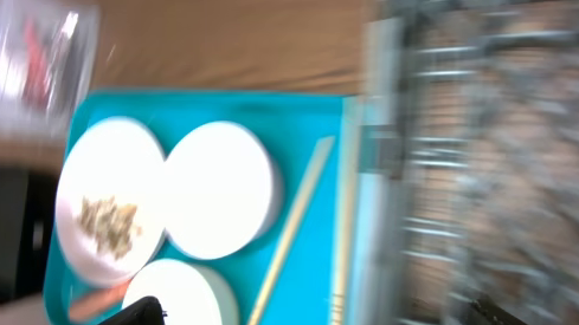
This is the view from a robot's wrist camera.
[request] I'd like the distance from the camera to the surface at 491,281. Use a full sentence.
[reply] Relative to the camera, the surface at 491,281 sits at a depth of 26.3 cm.
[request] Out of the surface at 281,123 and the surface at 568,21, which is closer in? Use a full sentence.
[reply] Of the surface at 281,123 and the surface at 568,21, nearest the camera position is the surface at 568,21.
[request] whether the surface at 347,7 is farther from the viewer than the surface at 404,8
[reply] Yes.
